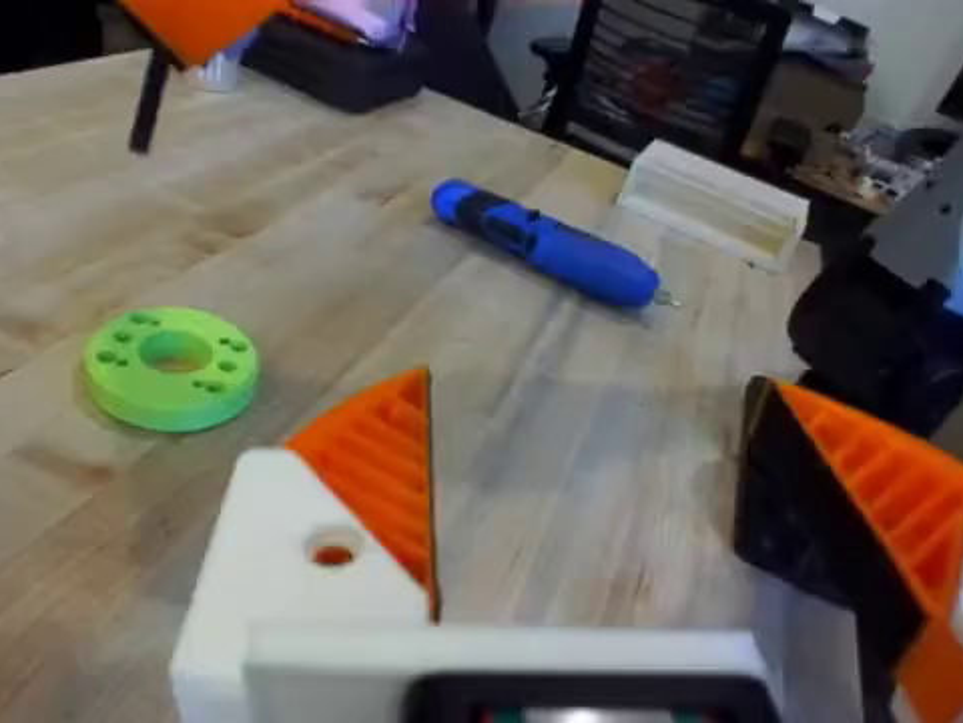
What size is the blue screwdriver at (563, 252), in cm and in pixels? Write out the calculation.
Physical size ≈ 23.7 cm
Edges: (433, 193), (676, 304)
Size in the image = √((676 − 433)² + (304 − 193)²) = 267 px
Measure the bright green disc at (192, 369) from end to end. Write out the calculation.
Physical size ≈ 8.6 cm
Edges: (87, 369), (257, 369)
Size in the image = 257 − 87 = 170 px
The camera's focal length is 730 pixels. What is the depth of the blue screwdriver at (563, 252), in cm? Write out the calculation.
Distance = focal length × physical size / size in the image = 730 × 23.7 / 267 = 64.8 cm
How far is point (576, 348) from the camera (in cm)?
55.0
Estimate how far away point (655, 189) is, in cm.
81.9
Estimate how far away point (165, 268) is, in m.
0.50
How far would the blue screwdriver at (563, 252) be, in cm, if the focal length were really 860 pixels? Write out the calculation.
Distance = focal length × physical size / size in the image = 860 × 23.7 / 267 = 76.3 cm
